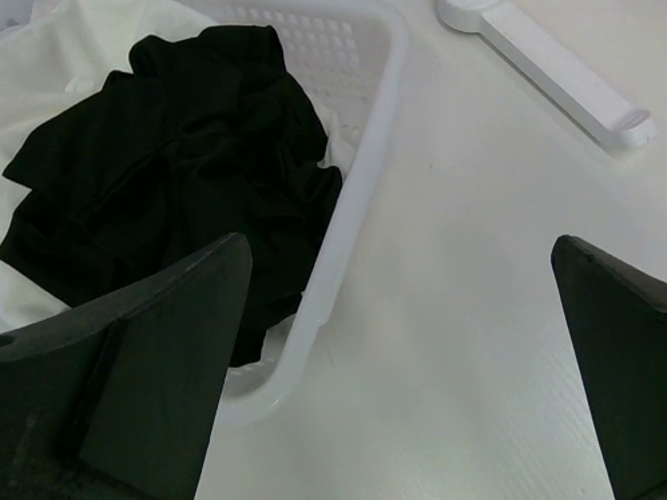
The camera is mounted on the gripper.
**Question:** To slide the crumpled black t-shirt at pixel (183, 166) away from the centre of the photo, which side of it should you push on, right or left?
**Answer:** right

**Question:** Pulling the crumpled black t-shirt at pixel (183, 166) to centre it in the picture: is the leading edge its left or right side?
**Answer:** right

